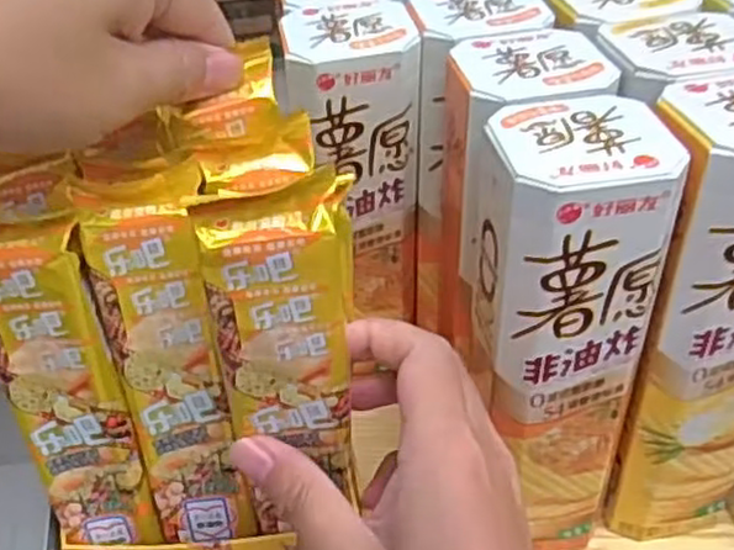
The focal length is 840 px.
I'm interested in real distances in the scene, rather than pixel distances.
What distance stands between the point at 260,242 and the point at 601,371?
163 millimetres

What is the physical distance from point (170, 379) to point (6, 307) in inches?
2.47

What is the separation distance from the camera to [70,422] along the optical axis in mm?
306

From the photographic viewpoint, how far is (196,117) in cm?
31.4

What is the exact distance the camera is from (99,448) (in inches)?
12.28

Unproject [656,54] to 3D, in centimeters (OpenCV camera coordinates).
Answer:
(11.4, -8.7, 35.5)

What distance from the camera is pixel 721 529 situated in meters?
0.425

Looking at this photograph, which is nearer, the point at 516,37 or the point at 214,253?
the point at 214,253

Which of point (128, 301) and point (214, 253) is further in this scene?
point (128, 301)

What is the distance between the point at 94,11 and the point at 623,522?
0.329 metres

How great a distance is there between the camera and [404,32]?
1.282 ft

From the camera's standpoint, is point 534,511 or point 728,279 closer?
point 728,279

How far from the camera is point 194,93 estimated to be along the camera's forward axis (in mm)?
298

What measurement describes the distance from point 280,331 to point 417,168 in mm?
190

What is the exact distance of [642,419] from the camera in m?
0.374

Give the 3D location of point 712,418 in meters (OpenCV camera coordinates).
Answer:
(0.148, 0.062, 0.373)

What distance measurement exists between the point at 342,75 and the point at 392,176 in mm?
59

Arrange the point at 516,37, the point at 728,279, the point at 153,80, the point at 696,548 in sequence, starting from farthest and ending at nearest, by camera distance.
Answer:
the point at 696,548 > the point at 516,37 > the point at 728,279 > the point at 153,80

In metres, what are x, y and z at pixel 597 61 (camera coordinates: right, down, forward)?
(0.092, -0.085, 0.356)

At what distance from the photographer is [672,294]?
1.089 feet

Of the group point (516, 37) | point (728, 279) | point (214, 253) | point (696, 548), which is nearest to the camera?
point (214, 253)

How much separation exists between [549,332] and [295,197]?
12.5 cm

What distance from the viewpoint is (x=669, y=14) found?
0.386 m
